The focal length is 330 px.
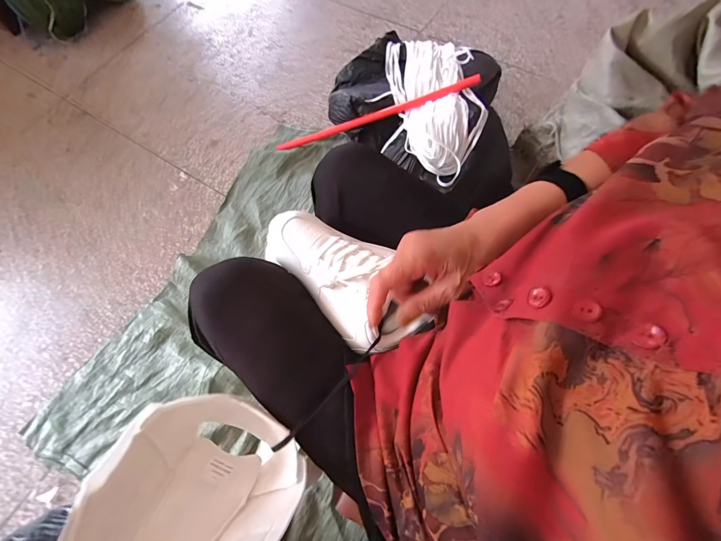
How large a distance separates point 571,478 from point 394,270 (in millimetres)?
174

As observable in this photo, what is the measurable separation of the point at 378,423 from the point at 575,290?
0.227m

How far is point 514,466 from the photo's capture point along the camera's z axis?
154mm

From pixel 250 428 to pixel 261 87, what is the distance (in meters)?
1.200

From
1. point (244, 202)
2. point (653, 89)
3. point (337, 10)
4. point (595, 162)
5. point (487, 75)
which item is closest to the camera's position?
point (595, 162)

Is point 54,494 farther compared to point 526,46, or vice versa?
point 526,46

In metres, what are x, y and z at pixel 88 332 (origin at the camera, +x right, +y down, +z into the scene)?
(-0.722, 0.165, 0.879)

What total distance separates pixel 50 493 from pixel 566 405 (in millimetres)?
1075

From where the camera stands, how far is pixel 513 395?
6.82 inches

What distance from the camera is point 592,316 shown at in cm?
16.6

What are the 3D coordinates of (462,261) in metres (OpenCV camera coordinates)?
(0.086, -0.008, 0.281)

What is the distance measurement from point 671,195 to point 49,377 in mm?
1205

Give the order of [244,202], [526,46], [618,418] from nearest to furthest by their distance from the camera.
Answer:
[618,418] → [244,202] → [526,46]

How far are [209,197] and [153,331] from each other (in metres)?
0.424

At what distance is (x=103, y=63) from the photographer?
131.2 centimetres

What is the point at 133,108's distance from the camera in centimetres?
119.1

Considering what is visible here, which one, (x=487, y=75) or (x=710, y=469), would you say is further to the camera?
(x=487, y=75)

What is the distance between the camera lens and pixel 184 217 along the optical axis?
3.282ft

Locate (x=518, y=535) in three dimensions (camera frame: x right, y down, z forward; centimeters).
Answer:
(6.9, 11.6, 14.5)

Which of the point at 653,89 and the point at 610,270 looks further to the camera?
the point at 653,89

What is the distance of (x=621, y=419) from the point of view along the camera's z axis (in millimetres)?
143

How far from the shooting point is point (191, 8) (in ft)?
4.652

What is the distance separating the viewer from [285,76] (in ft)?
4.008
